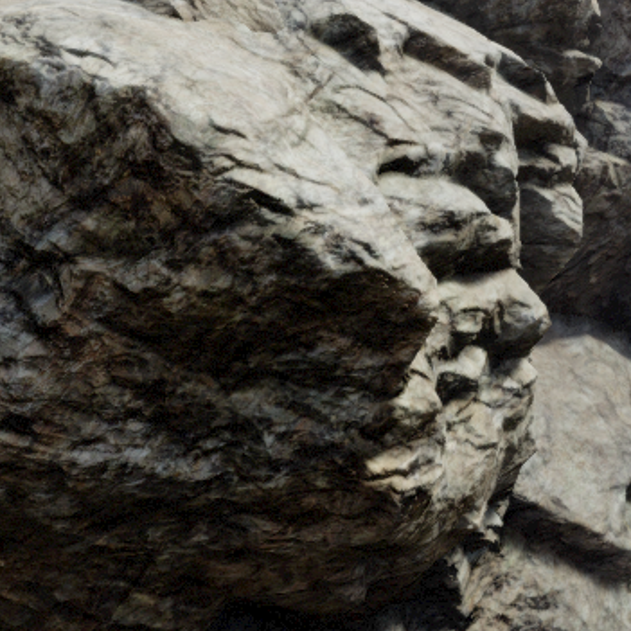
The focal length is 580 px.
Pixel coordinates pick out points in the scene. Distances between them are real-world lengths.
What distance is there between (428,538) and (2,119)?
3.30 metres

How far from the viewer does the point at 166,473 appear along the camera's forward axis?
9.06 ft

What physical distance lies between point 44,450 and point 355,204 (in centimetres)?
181

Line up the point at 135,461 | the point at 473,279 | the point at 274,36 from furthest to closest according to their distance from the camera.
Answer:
the point at 473,279, the point at 274,36, the point at 135,461

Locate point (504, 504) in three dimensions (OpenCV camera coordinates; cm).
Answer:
(162, 162, 516)

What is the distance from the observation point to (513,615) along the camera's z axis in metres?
4.98

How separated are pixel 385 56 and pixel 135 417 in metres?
3.02

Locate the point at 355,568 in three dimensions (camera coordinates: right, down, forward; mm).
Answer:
(229, 1531, 3596)

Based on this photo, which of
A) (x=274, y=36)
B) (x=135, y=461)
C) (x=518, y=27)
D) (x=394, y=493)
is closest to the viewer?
(x=135, y=461)

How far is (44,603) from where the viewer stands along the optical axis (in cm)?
329

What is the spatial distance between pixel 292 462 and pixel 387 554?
124 cm

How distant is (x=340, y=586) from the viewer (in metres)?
3.60

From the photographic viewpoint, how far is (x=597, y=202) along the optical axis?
6983 millimetres

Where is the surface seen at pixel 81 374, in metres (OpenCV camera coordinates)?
(-1.05, 0.26, 2.54)

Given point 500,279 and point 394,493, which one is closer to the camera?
point 394,493

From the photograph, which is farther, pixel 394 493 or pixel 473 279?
pixel 473 279

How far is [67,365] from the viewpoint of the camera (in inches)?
99.3

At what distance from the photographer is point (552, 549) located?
536 cm

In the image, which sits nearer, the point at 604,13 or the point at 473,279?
the point at 473,279

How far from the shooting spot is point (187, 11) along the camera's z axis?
10.6ft

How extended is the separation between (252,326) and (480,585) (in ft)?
11.7

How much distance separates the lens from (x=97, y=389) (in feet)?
8.43

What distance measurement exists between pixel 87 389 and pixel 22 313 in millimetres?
465
